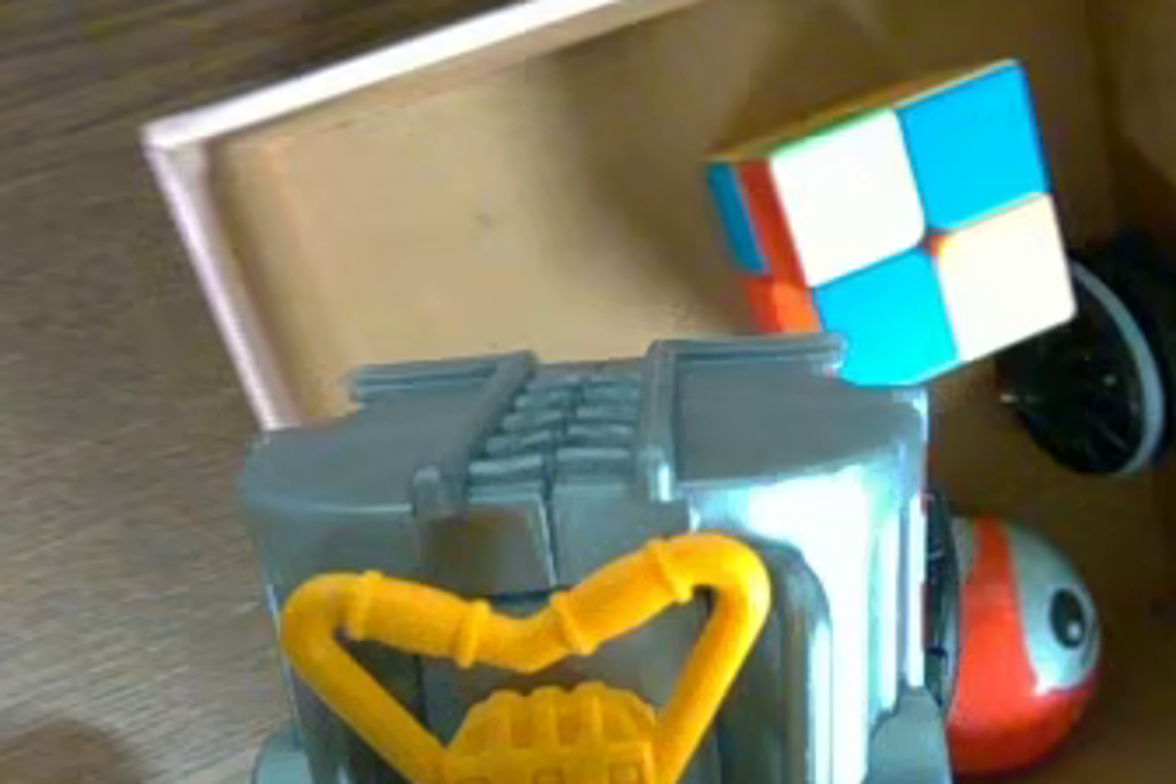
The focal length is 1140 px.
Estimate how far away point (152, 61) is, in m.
0.225
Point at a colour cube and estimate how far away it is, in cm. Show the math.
Location: (883, 204)
Edge pixels: (857, 103), (946, 369)
Apparent span = sqrt((946 - 857)^2 + (369 - 103)^2) = 280 px
True span: about 5.2 cm
Depth = focal length * true span / apparent span = 1140 * 5.2 / 280 = 21.2 cm
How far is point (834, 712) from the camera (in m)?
0.073
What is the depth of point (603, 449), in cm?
7.4
